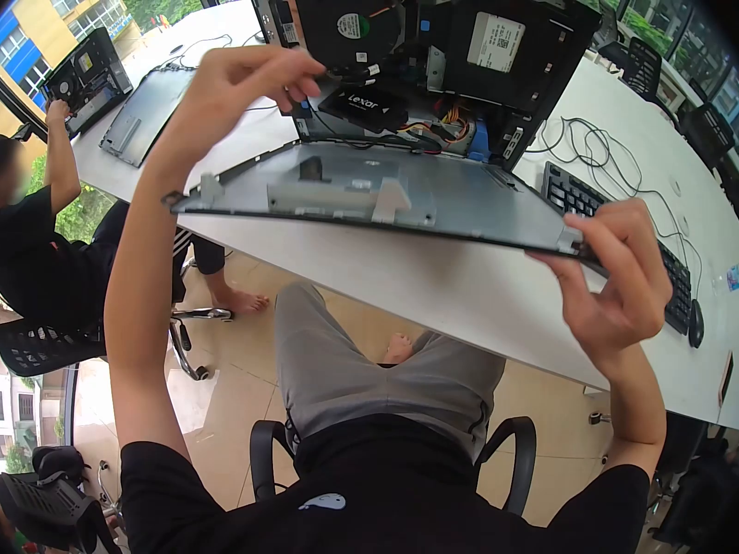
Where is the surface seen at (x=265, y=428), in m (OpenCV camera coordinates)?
(-0.201, 0.301, 0.476)

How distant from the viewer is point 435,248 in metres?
0.334

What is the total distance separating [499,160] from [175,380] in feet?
4.592

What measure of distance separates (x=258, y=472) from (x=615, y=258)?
1.972ft

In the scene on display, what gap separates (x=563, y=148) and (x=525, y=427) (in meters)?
0.529

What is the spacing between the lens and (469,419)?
0.462m

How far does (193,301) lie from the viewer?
1.017 m

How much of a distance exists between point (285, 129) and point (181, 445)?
49.2 centimetres

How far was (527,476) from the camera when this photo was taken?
0.394 meters

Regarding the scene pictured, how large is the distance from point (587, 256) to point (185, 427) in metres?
1.414

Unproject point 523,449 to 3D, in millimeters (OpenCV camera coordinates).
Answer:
(307, 337, 419)

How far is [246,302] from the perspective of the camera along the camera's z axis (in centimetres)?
104.0

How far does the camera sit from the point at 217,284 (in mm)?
951

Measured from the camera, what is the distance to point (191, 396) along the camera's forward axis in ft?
3.232

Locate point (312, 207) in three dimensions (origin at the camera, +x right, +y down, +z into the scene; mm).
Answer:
(-29, -36, 142)

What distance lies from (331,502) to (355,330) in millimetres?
756

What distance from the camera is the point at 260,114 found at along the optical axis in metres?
0.414

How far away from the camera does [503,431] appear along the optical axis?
0.517 meters
